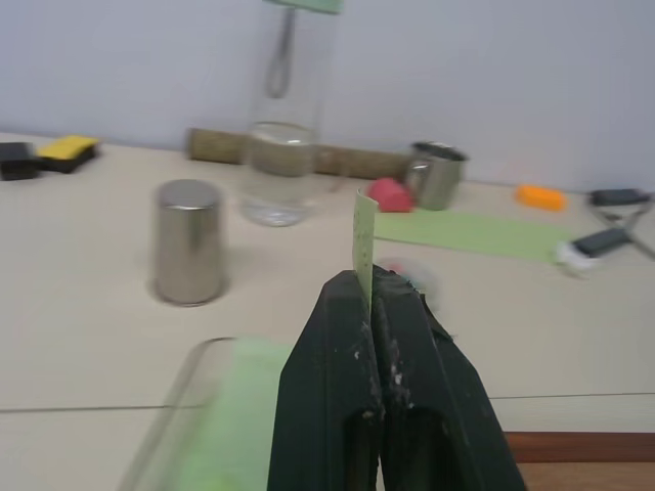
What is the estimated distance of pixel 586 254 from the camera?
0.492 meters

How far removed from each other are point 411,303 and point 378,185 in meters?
0.444

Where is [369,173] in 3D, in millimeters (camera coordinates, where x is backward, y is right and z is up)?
(-568, 63, 105)

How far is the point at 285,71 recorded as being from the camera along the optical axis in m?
0.350

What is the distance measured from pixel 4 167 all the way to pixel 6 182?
0.63 inches

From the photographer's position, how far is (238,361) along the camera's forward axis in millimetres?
275

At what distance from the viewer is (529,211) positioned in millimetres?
613

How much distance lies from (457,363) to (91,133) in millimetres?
594

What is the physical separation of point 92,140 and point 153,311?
0.999ft

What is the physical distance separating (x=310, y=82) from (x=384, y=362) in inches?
13.58

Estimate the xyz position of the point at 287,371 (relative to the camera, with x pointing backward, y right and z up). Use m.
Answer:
(-0.065, -0.006, -0.020)

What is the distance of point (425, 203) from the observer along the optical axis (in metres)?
0.534

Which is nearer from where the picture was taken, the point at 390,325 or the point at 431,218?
the point at 390,325

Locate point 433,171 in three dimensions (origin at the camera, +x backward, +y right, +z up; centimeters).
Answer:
(-50.7, 13.6, 9.7)

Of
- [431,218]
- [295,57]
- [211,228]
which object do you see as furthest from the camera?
[431,218]

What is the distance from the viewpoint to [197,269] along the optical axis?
303 mm

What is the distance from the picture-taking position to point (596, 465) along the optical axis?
0.791 feet

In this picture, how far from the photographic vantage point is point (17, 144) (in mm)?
444

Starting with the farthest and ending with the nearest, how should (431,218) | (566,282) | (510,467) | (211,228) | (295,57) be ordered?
(431,218) → (566,282) → (295,57) → (211,228) → (510,467)

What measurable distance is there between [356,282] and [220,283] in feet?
0.874

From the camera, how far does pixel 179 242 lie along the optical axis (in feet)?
0.949

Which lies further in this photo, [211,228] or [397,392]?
[211,228]

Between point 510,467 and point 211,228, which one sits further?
point 211,228
